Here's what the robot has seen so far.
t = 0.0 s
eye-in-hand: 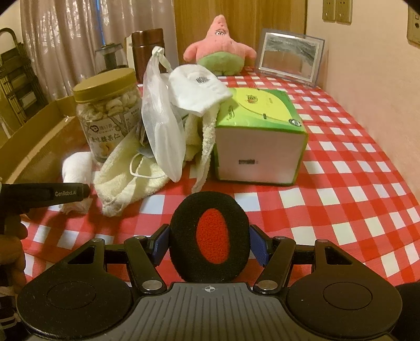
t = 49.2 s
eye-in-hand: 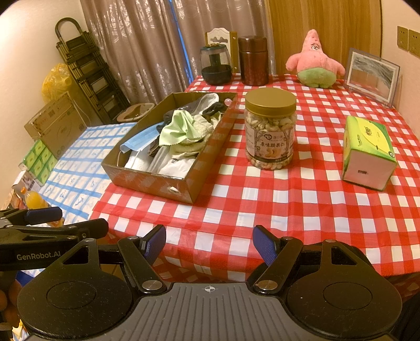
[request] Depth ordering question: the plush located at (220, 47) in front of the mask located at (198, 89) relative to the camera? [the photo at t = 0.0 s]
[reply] No.
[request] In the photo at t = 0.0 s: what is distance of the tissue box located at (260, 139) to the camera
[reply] 7.5 inches.
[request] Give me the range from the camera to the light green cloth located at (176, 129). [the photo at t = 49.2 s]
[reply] 14.8 inches.
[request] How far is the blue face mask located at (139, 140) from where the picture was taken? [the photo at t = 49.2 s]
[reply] 17.2 inches.
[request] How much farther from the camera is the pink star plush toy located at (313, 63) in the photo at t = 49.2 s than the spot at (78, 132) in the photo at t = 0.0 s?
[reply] 8.6 inches.
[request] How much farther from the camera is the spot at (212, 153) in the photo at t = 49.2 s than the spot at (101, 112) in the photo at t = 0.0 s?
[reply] 7.3 inches.
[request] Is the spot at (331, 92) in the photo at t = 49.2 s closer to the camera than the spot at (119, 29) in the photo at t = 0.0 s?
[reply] Yes.
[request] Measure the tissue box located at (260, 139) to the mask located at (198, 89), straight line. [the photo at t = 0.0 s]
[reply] 3.3 inches.
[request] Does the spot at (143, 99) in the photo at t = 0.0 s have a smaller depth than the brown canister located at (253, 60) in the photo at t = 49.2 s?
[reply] Yes.
